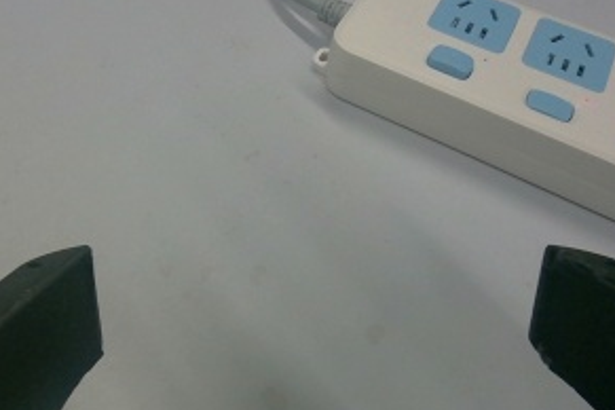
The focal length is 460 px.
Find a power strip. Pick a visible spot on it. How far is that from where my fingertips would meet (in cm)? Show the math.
Where the fingertips would meet: pixel (310, 260), depth ≈ 11.2 cm
Power strip: pixel (582, 113), depth ≈ 17.8 cm
Ahead = object depth - fingertip depth = 17.8 - 11.2 = 6.6 cm
Right of the fingertips ≈ 11.2 cm
Down from the fingertips ≈ -5.4 cm
Straight-line distance = √(ahead² + right² + down²) = √(6.6² + 11.2² + (-5.4)²) = 14.1 cm
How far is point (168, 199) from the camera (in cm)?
18.7
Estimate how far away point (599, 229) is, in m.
0.188
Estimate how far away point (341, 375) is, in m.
0.157
